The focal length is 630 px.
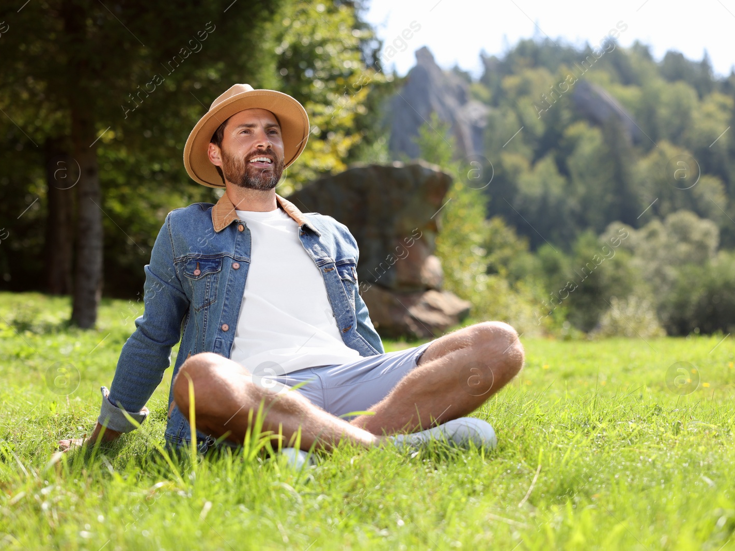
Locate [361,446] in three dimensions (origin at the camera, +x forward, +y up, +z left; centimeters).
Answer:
(215, -59, 2)

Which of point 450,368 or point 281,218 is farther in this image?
point 281,218

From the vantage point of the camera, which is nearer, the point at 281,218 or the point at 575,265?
the point at 281,218

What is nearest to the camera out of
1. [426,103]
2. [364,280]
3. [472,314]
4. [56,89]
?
[56,89]

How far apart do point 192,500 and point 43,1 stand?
790 centimetres

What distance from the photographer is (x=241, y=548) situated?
1521mm

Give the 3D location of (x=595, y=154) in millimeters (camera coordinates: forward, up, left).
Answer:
(76320, 14800, -27844)

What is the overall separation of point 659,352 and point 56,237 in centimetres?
1112

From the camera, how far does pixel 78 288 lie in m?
8.58

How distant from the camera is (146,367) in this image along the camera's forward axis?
8.78ft

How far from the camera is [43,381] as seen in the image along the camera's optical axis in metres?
4.79

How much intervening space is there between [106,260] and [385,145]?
8.58 metres

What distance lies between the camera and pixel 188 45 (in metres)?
7.89

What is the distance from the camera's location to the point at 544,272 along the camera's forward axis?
50283mm

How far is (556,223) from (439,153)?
168ft

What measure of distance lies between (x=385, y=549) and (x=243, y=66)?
7.81 meters

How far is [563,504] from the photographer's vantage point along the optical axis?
73.8 inches

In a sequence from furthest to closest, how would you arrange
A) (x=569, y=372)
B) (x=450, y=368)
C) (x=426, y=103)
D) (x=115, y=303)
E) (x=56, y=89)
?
(x=426, y=103) > (x=115, y=303) > (x=56, y=89) > (x=569, y=372) > (x=450, y=368)

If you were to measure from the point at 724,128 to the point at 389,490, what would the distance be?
84.0m

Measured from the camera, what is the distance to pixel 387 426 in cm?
239

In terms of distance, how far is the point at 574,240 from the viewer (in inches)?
2748

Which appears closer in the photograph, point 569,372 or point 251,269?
point 251,269

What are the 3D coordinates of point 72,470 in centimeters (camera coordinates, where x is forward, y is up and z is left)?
(221, -68, 103)
